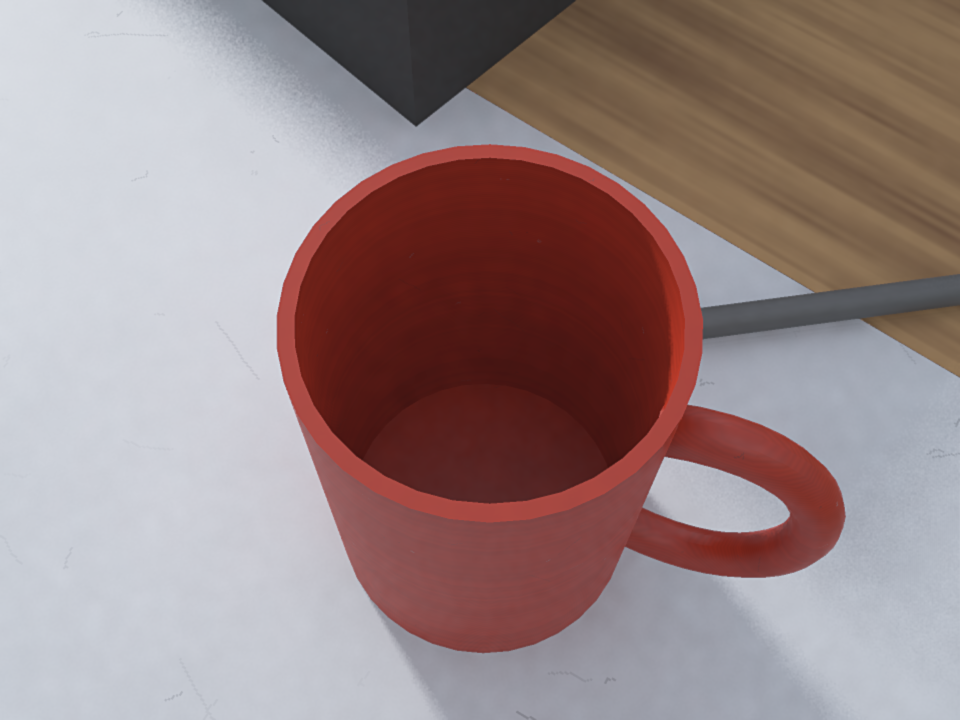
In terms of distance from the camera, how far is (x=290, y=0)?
0.33m

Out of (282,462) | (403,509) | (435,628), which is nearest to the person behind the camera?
(403,509)

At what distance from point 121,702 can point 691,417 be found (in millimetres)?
152

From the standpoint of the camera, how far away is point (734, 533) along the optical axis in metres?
0.24

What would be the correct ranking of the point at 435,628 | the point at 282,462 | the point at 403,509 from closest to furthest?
the point at 403,509
the point at 435,628
the point at 282,462

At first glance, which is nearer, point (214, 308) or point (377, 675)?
point (377, 675)

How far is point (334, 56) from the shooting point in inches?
13.16

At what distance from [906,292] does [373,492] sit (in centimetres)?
18.3

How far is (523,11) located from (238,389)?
142 millimetres

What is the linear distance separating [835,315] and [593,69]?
10.7 cm

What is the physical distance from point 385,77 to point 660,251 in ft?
0.51

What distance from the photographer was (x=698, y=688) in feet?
0.84

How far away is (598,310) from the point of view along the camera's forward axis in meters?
0.23

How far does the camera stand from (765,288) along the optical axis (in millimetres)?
302

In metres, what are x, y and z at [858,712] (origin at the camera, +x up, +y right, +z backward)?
(-0.082, 0.088, -0.253)

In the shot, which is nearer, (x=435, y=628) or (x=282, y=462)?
(x=435, y=628)

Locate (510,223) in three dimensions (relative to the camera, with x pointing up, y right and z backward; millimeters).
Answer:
(27, 6, -215)

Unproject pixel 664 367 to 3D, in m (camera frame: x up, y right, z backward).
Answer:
(-0.001, 0.034, -0.202)

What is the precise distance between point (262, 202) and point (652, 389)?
0.15m

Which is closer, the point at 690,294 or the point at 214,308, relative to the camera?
the point at 690,294

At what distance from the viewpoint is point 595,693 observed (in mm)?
254

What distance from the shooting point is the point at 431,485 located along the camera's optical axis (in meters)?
0.27

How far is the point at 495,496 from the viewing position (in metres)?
0.27
